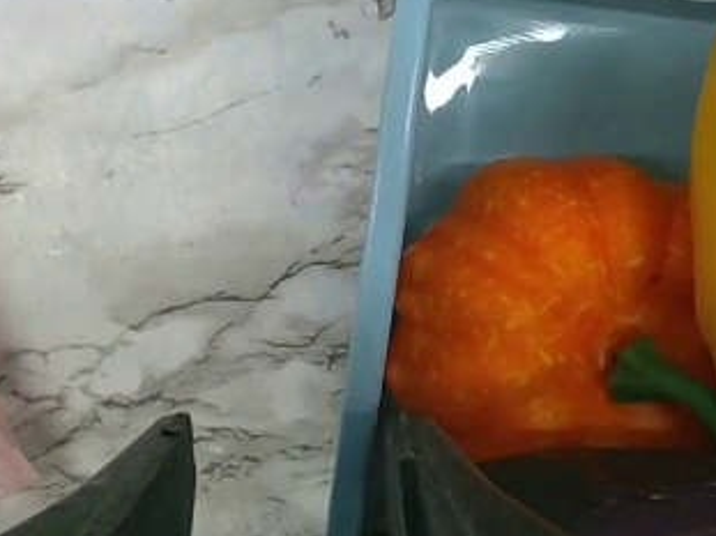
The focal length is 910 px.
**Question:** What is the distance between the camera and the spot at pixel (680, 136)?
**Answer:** The camera sees the spot at pixel (680, 136) at a depth of 22.7 cm.

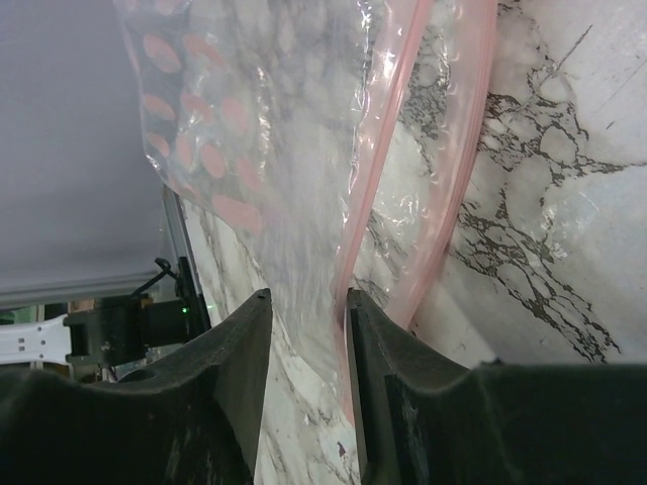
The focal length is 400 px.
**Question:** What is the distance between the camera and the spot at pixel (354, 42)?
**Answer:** The camera sees the spot at pixel (354, 42) at a depth of 19.8 cm.

